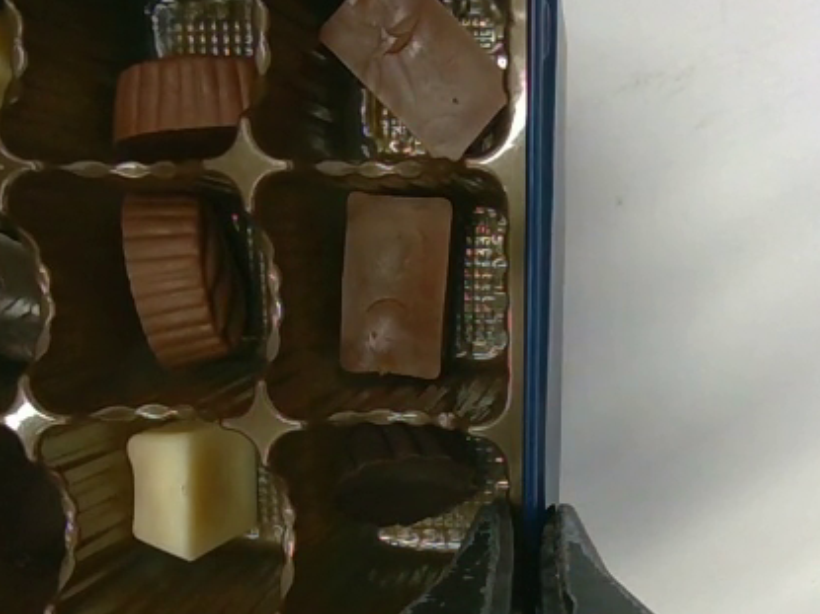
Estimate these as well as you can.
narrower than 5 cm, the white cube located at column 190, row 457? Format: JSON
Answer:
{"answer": true}
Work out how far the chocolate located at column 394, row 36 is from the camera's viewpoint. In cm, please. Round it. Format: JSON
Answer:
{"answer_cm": 16}
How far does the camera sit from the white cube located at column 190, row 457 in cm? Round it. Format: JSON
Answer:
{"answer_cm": 17}
